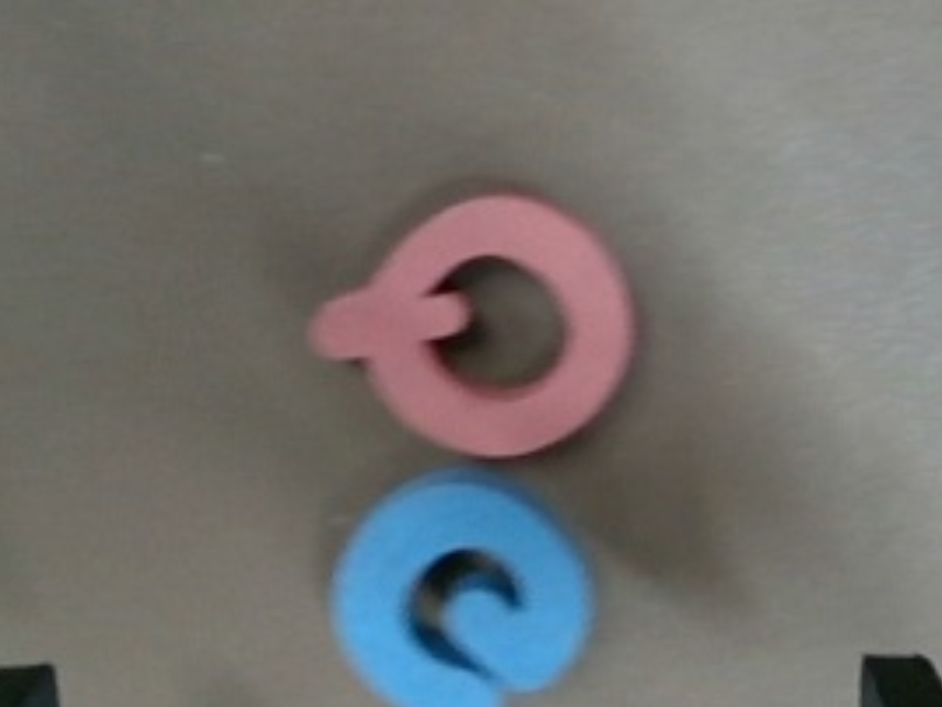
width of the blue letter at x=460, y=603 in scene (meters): 0.03
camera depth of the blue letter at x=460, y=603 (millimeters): 172
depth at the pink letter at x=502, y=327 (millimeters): 175
